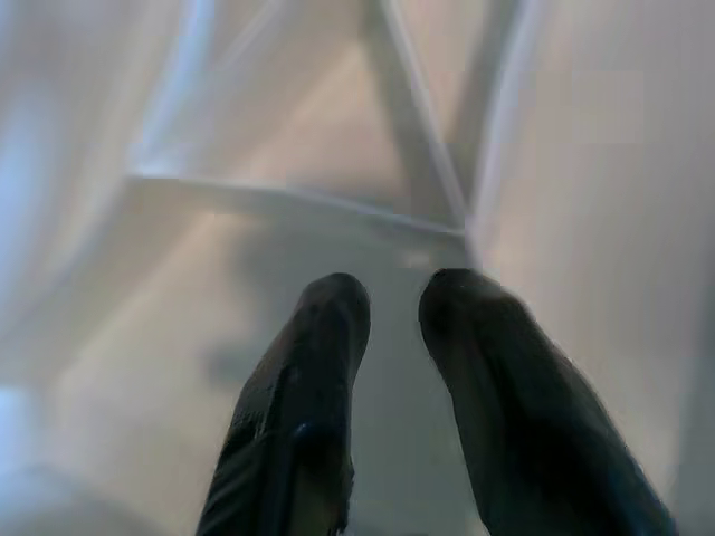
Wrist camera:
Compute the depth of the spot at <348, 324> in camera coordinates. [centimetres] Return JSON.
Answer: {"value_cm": 7.7}
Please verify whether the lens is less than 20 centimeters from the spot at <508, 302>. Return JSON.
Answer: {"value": true}
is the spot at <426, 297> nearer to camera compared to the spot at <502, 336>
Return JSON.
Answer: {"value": false}
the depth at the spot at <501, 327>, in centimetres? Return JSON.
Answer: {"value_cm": 7.0}
